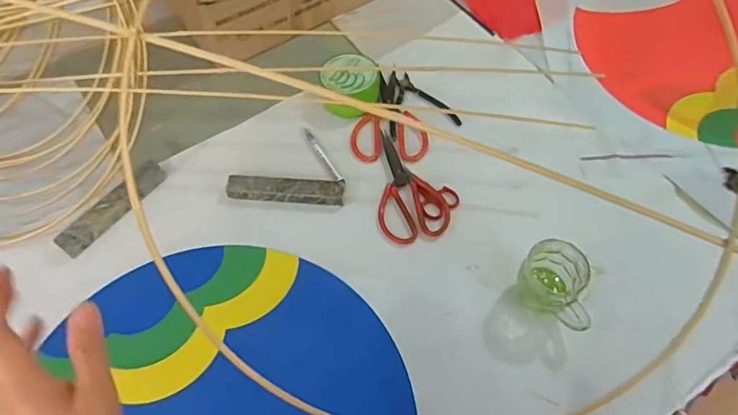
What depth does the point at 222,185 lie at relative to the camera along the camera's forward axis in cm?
80.2

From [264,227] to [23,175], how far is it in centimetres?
39.8

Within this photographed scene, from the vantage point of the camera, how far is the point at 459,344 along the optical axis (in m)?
0.703

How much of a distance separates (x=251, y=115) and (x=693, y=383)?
77.0cm

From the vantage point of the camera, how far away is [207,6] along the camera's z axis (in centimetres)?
84.4

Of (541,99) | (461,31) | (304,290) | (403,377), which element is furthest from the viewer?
(461,31)

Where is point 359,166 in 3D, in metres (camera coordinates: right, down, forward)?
(-0.016, -0.066, 0.833)

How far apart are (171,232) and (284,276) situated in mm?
177

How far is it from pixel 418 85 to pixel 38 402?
0.824m

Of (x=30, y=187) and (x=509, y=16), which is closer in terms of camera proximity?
(x=30, y=187)

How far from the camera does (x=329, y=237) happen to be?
77.1 cm

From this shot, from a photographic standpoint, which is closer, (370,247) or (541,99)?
(370,247)

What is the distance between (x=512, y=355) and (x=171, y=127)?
0.647 metres

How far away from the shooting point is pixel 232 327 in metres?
0.693

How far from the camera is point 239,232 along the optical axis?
0.761 m

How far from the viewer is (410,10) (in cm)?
103.8

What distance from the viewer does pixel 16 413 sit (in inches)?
11.59

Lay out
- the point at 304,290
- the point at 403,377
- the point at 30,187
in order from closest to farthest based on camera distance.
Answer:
1. the point at 403,377
2. the point at 304,290
3. the point at 30,187

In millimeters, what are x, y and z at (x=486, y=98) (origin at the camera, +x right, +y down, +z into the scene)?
(218, -203, 949)

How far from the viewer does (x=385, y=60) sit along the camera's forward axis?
97.2 cm

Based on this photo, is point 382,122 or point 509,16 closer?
point 382,122

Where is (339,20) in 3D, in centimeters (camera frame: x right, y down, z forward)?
(-5.9, -37.7, 103.3)

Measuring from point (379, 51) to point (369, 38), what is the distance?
42mm
